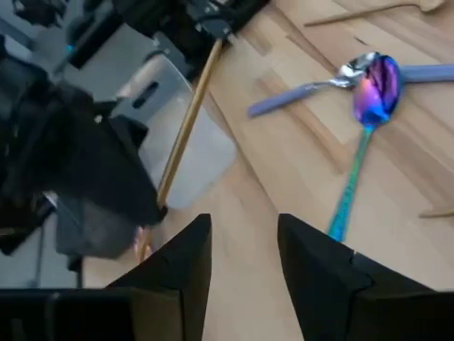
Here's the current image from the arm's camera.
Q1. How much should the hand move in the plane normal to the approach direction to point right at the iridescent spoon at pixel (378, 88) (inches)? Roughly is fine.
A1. It's 5 in to the right and 1 in up.

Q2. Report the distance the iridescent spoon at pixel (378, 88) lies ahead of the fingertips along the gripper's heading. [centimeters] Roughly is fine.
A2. The iridescent spoon at pixel (378, 88): 20 cm.

